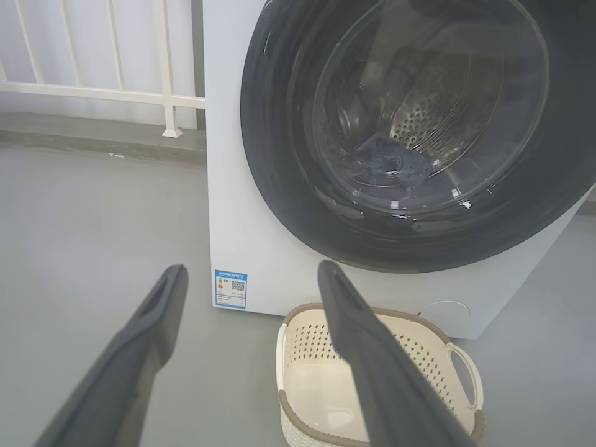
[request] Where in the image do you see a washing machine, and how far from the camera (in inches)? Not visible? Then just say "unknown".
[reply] [231, 185], 19.2 inches
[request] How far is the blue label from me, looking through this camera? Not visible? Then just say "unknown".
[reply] 24.4 inches
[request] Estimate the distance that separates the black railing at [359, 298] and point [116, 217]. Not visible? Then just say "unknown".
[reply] unknown
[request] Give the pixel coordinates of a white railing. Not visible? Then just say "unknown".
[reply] [49, 90]
